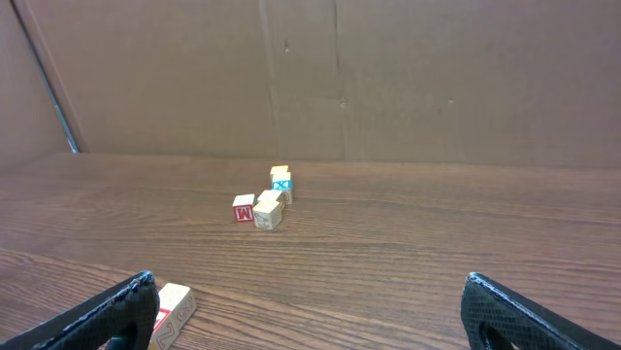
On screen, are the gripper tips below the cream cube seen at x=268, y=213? yes
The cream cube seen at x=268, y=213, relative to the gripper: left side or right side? left
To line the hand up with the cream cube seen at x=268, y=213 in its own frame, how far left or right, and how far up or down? 0.057m to the left; 0.162m down
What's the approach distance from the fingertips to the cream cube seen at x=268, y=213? approximately 0.306m
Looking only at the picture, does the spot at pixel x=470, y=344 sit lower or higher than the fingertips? lower
